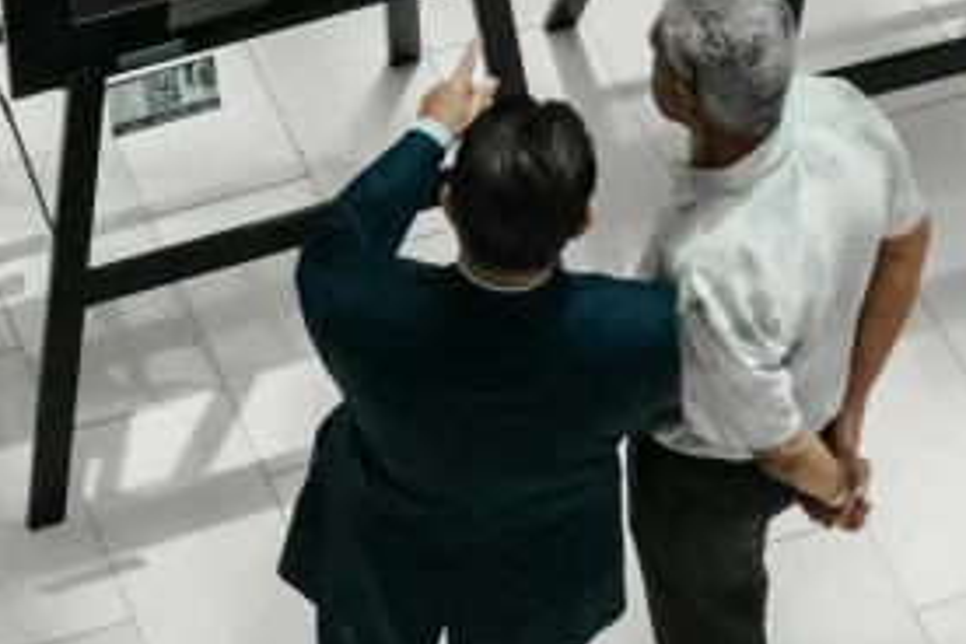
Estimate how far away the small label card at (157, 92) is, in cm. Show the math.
Edges: (106, 110), (219, 77)
Physical size ≈ 17.7 cm
Apparent size = √((219 − 106)² + (110 − 77)²) = 118 px
Focal length ≈ 3400 px
Distance = focal length × physical size ÷ apparent size = 3400 × 17.7 ÷ 118 = 510.0 cm
